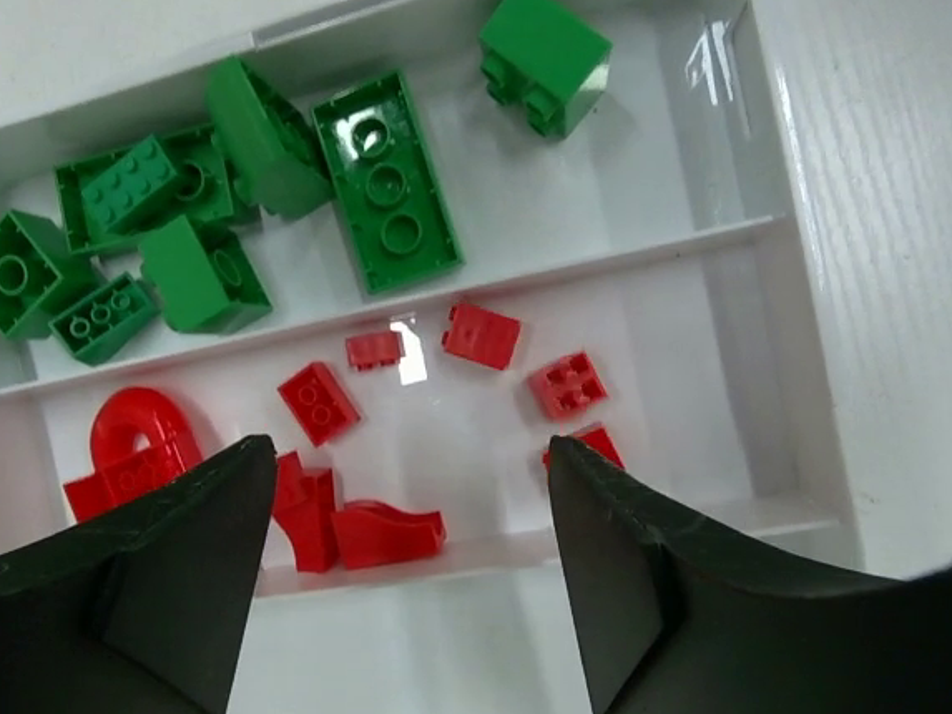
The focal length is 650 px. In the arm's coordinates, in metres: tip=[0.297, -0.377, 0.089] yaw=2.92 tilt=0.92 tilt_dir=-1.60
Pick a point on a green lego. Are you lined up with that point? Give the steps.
Green lego: at (544, 55)
Where the gripper would land if it went straight down: (462, 430)
Error right in the picture ≈ 0.029 m
Error up in the picture ≈ 0.103 m
Picture right, in the arm's axes = (cos(yaw), sin(yaw)) = (cos(2.92), sin(2.92)) = (-0.976, 0.220)
Picture up, in the arm's axes = (-sin(yaw), cos(yaw)) = (-0.220, -0.976)
Move = error right × picture right + error up × picture up = 0.029 × (-0.976, 0.220) + 0.103 × (-0.220, -0.976) = (-0.051, -0.094) m
Target = tip + move = (0.297, -0.377) + (-0.051, -0.094) = (0.246, -0.471) m
Distance to move = √((-0.051)² + (-0.094)²) = 0.107 m
Lined up (within 0.02 m)? 0.107 ≥ 0.02, so no
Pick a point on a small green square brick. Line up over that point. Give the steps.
Small green square brick: at (97, 327)
Where the gripper would land if it went straight down: (462, 430)
Error right in the picture ≈ -0.125 m
Error up in the picture ≈ 0.035 m
Picture right, in the arm's axes = (cos(yaw), sin(yaw)) = (cos(2.92), sin(2.92)) = (-0.976, 0.220)
Picture up, in the arm's axes = (-sin(yaw), cos(yaw)) = (-0.220, -0.976)
Move = error right × picture right + error up × picture up = -0.125 × (-0.976, 0.220) + 0.035 × (-0.220, -0.976) = (0.114, -0.062) m
Target = tip + move = (0.297, -0.377) + (0.114, -0.062) = (0.411, -0.439) m
Distance to move = √(0.114² + (-0.062)²) = 0.130 m
Lined up to begin with (within 0.02 m)? 0.130 ≥ 0.02, so no
